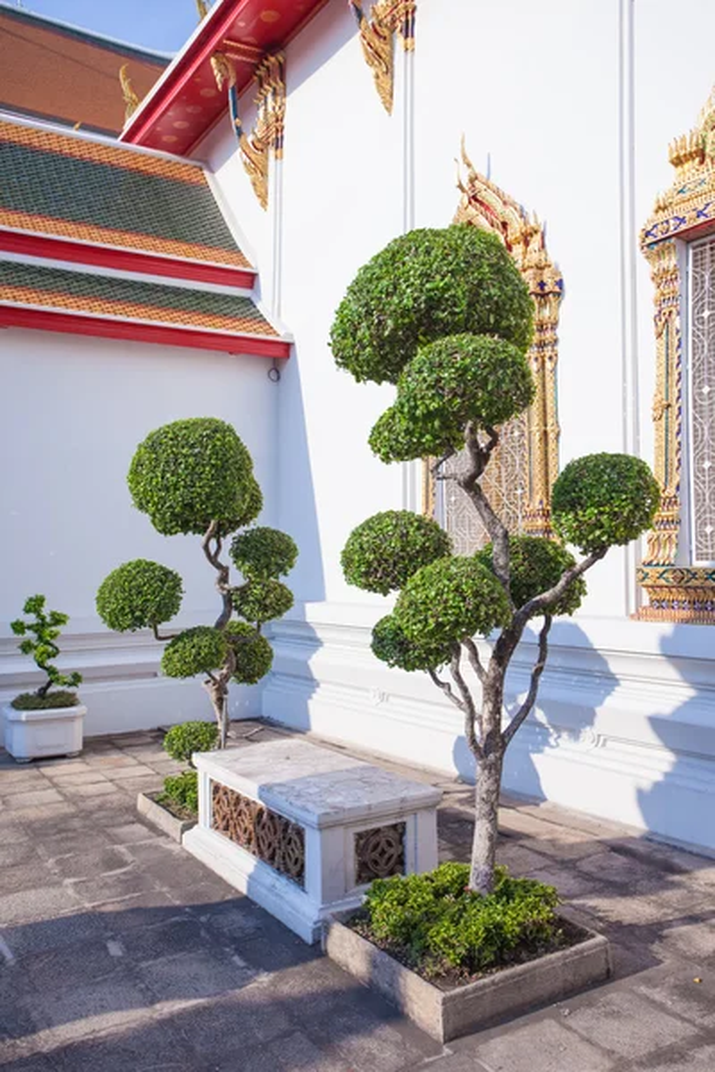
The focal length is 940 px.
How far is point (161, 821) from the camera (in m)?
4.895
